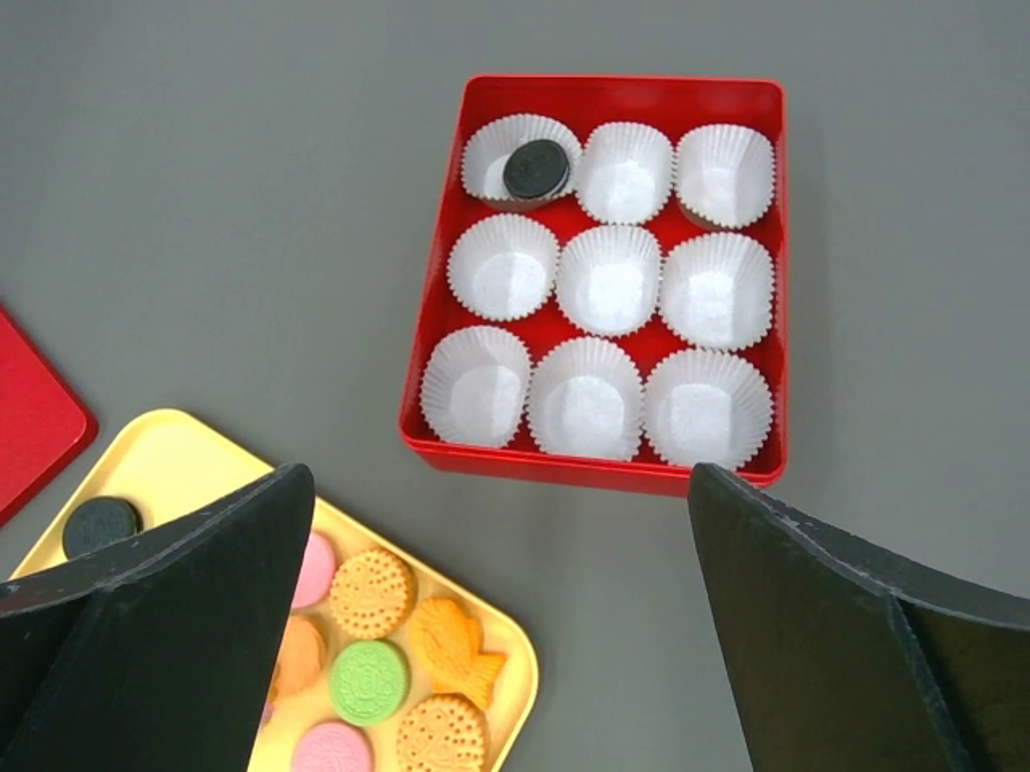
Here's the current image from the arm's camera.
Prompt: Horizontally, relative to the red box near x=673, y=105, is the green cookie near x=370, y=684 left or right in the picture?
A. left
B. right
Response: A

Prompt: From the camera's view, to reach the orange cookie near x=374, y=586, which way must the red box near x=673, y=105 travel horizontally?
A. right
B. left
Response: B

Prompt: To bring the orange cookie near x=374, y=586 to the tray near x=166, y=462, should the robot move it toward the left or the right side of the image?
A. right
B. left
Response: B

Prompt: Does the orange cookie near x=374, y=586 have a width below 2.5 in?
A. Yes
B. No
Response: A

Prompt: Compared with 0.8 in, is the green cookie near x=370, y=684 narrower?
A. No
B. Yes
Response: A

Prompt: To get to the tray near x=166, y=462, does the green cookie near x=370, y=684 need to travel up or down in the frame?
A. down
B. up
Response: B

